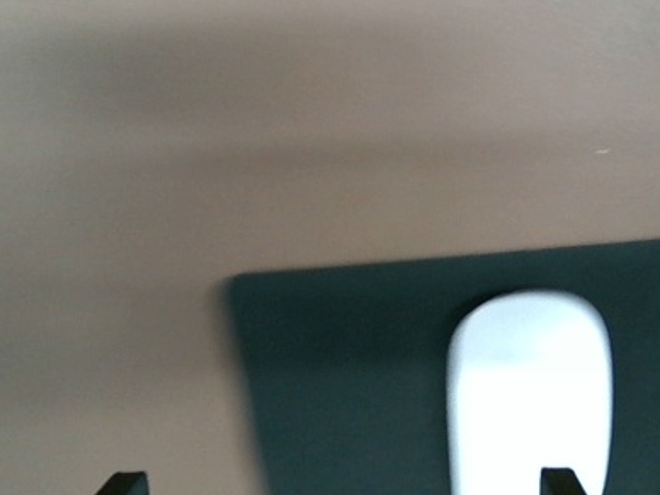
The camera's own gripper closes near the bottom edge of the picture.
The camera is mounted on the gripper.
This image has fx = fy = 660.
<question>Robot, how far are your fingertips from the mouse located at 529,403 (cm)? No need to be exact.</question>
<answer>The distance from the fingertips to the mouse located at 529,403 is 12 cm.</answer>
